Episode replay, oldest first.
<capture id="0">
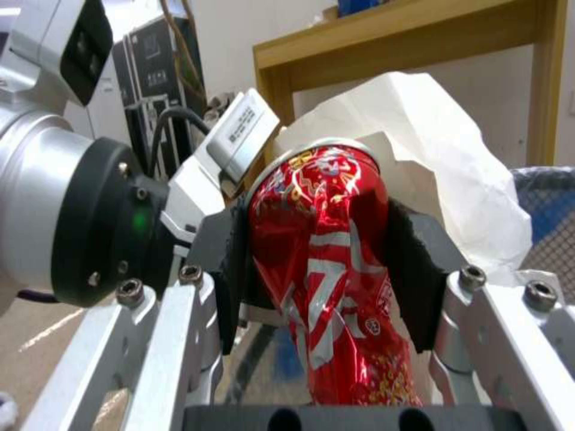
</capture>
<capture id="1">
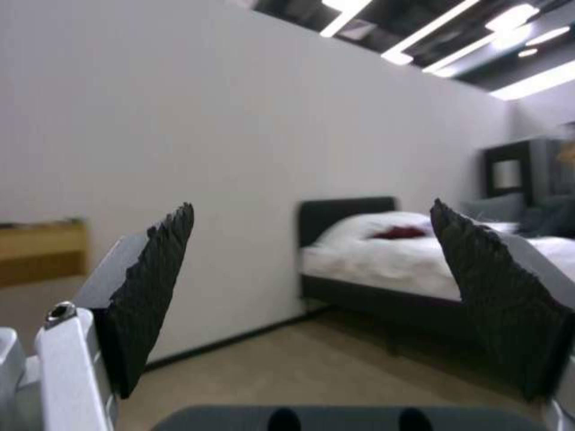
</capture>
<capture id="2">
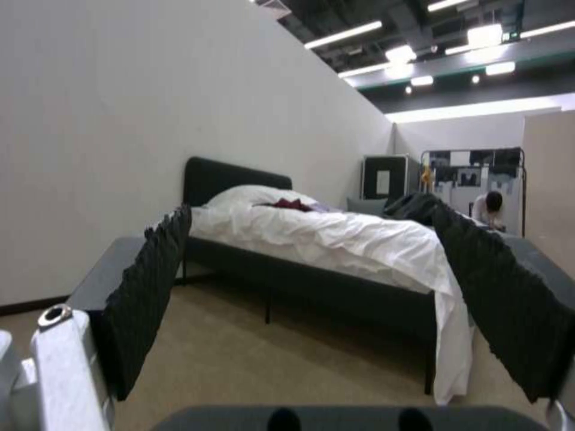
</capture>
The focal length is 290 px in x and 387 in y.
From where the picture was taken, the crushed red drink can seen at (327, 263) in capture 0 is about 100 millimetres away.
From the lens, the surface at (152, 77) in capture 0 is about 3369 millimetres away.
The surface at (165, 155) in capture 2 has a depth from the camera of 2398 millimetres.
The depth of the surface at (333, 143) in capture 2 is 4532 millimetres.
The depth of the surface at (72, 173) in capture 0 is 148 millimetres.
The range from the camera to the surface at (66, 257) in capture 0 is 149 millimetres.
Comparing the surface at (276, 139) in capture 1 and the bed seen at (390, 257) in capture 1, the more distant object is the surface at (276, 139) in capture 1.
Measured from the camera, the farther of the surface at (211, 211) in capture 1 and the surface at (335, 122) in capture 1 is the surface at (335, 122) in capture 1.
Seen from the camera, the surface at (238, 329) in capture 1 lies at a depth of 2409 millimetres.
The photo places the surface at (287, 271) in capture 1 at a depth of 2714 millimetres.
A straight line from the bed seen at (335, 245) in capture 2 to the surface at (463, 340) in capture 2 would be 668 millimetres long.
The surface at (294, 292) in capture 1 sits 2727 millimetres from the camera.
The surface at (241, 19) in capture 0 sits 2272 millimetres from the camera.
